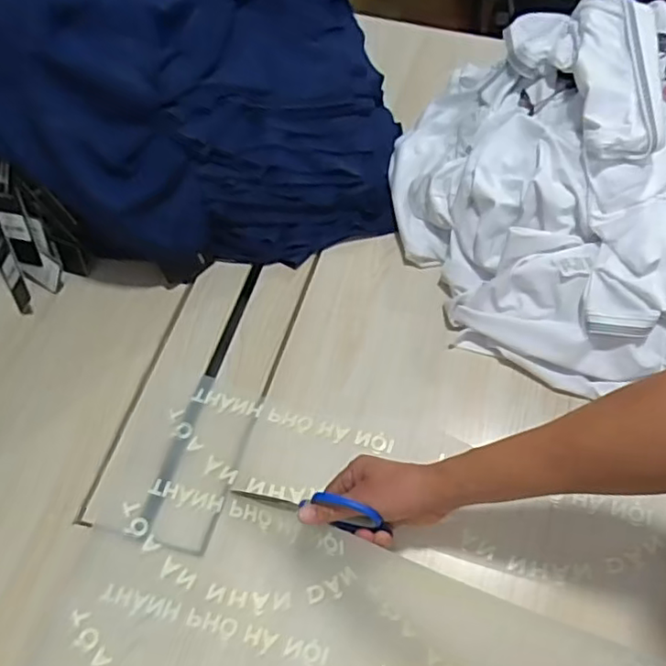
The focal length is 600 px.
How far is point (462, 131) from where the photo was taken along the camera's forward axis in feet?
2.570

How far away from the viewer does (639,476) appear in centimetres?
41.3

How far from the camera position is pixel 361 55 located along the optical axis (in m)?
0.846

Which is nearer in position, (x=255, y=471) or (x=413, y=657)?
(x=413, y=657)

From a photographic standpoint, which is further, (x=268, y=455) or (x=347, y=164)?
(x=347, y=164)

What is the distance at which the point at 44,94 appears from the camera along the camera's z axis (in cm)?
66.8

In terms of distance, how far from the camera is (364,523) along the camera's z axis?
0.562m

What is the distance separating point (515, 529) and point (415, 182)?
1.431 ft

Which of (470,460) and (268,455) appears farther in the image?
(268,455)

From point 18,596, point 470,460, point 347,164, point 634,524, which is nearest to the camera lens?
point 470,460

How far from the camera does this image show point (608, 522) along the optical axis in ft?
1.910

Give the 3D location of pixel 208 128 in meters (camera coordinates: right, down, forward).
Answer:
(-0.138, -0.236, 0.769)

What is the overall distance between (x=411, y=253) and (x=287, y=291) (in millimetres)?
166

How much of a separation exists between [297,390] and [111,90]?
36.5 cm

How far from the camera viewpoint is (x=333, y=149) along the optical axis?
80.3cm

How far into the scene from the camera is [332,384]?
2.344 ft

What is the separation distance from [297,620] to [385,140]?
0.600 meters

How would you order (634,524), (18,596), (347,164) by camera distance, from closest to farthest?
1. (634,524)
2. (18,596)
3. (347,164)

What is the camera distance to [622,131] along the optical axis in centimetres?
62.1

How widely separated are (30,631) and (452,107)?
30.40 inches

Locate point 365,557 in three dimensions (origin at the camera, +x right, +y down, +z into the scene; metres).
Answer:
(0.033, 0.214, 0.555)

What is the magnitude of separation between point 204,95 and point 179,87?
0.028 metres

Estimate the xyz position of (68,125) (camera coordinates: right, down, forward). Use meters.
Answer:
(-0.258, -0.204, 0.684)
